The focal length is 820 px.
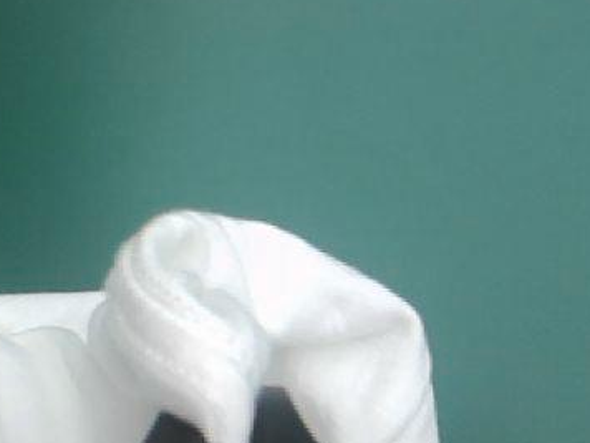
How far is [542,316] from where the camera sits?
206 mm

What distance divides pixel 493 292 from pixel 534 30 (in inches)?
2.71

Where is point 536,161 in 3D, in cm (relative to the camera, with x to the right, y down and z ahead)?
(6.0, -1.5, 21.3)

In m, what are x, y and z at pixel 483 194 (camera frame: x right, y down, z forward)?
(0.047, -0.007, 0.211)

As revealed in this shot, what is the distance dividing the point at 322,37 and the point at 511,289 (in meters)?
0.080

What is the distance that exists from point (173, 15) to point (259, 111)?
3.5 cm

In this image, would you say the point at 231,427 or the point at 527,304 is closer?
the point at 231,427

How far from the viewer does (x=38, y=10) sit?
21.6cm

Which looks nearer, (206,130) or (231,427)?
(231,427)

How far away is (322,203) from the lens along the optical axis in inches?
8.24

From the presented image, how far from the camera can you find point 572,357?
0.669 ft

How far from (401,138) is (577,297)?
0.057 meters

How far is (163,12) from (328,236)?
2.93 inches

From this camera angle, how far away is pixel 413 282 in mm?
206

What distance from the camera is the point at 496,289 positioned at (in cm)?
20.6

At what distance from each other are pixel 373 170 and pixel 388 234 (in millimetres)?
17

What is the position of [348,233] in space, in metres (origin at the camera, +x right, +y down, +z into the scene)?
(0.013, 0.003, 0.208)

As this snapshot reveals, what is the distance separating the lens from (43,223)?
20.6 cm

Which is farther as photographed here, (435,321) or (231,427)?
(435,321)

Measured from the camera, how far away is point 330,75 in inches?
8.48

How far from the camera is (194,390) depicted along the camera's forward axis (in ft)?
0.355
